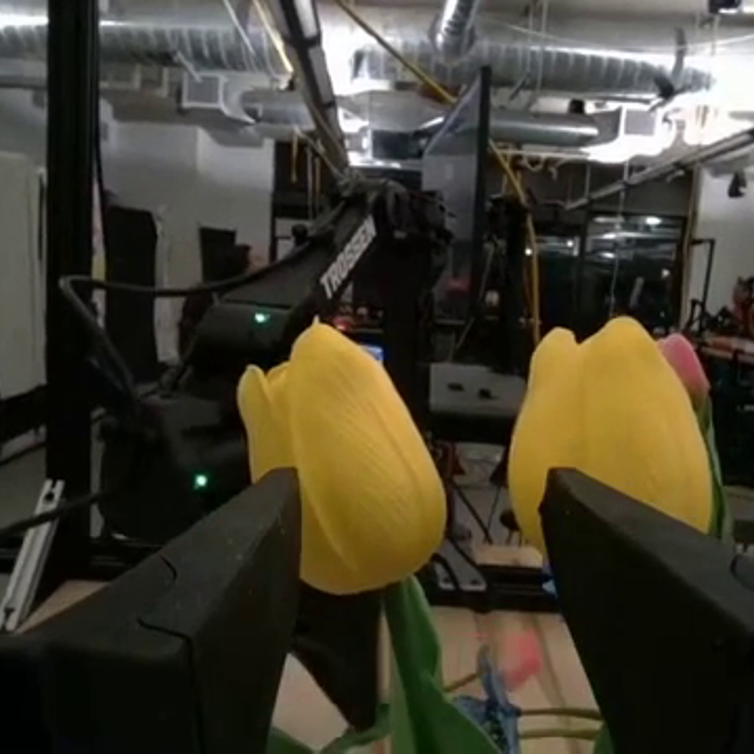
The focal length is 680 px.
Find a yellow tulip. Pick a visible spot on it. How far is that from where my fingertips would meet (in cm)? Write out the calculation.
Where the fingertips would meet: at (430, 495), depth ≈ 10.9 cm
Yellow tulip: at (327, 419), depth ≈ 11.3 cm
Ahead = object depth − fingertip depth = 11.3 − 10.9 = 0.4 cm
Right of the fingertips ≈ -1.7 cm
Down from the fingertips ≈ -1.2 cm
Straight-line distance = √(ahead² + right² + down²) = √(0.4² + (-1.7)² + (-1.2)²) = 2.1 cm
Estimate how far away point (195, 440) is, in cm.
37.2
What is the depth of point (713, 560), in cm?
7.2
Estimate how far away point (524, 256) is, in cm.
136.9
